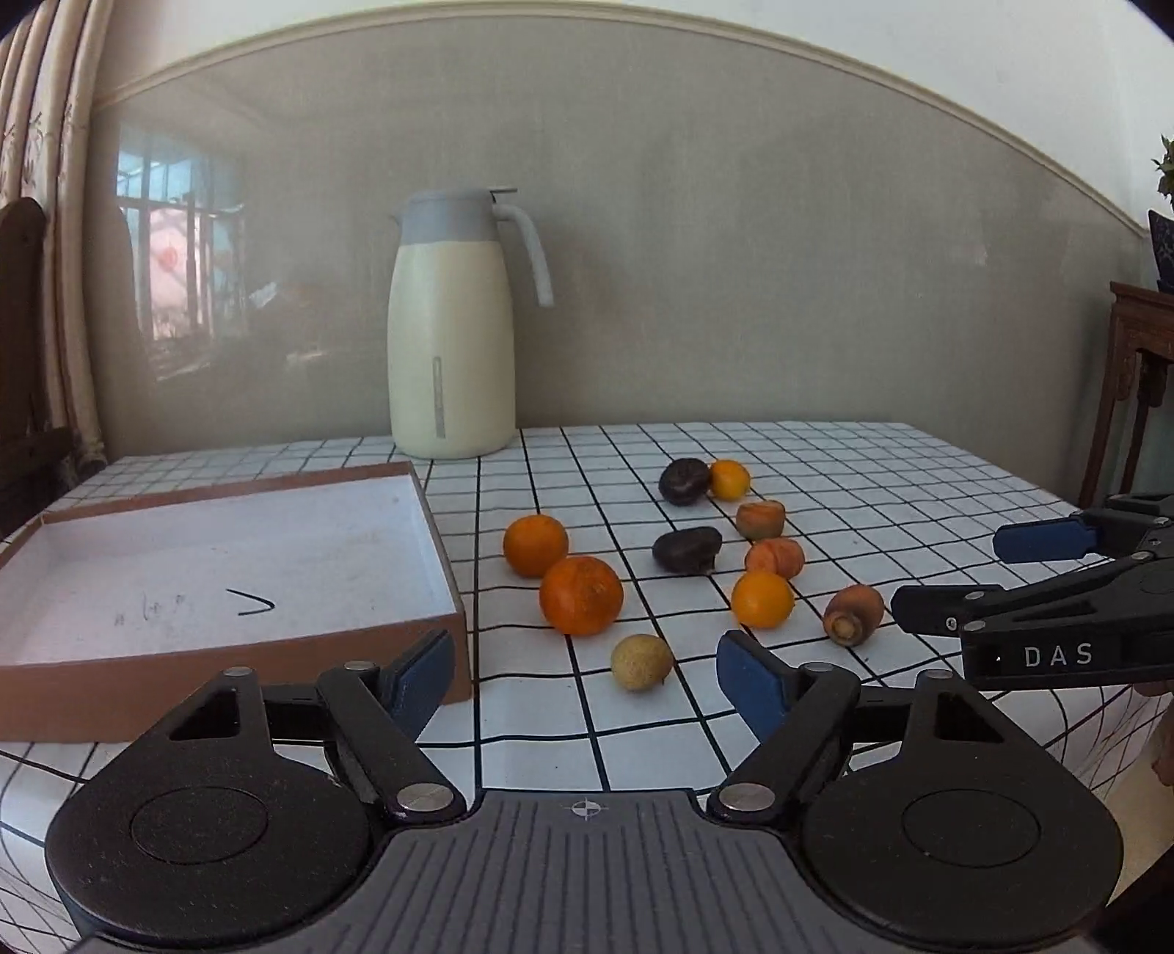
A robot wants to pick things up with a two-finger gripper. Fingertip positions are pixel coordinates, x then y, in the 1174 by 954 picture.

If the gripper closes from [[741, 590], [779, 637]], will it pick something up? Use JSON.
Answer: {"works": true}

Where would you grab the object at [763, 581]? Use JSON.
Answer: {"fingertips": [[705, 605], [810, 610]]}

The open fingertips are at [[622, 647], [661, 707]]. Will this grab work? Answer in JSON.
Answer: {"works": true}

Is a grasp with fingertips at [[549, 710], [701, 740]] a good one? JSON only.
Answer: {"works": false, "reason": "misses"}

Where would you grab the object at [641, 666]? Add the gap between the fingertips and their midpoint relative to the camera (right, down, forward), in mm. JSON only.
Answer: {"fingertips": [[575, 658], [711, 682]], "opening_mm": 64, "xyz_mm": [26, 75, 243]}

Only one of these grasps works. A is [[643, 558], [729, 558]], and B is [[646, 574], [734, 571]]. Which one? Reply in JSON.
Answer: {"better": "A", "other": "slips"}

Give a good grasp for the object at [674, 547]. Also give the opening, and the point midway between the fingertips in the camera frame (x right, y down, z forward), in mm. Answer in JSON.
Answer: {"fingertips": [[639, 562], [733, 558]], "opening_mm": 61, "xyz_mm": [64, 34, 339]}

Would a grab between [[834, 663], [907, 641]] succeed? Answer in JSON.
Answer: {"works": false, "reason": "slips"}

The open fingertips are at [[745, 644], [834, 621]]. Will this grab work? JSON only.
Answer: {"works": false, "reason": "finger_hits_object"}

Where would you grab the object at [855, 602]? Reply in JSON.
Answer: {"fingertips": [[804, 615], [894, 641]]}

